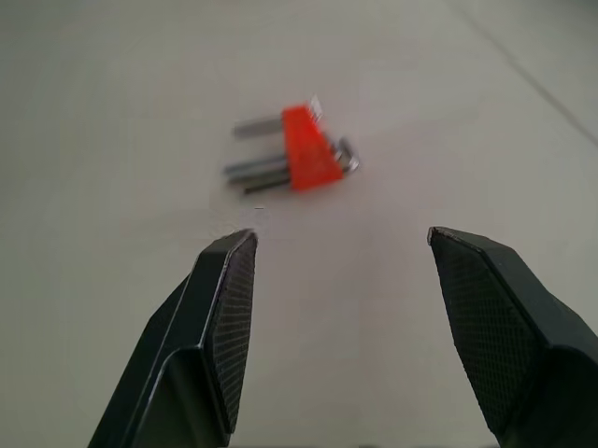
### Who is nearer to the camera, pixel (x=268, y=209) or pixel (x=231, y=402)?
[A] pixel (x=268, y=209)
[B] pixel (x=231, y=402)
[B] pixel (x=231, y=402)

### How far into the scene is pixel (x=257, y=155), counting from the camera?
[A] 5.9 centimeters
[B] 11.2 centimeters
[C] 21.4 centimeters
[C] 21.4 centimeters

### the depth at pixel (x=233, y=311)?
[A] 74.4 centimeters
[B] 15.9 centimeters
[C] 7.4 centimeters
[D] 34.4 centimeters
[C] 7.4 centimeters

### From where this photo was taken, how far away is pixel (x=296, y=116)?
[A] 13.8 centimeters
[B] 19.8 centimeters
[B] 19.8 centimeters

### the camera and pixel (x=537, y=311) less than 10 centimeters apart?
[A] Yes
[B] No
[A] Yes

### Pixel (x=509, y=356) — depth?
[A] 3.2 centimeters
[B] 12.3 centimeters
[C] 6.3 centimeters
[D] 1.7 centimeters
[C] 6.3 centimeters

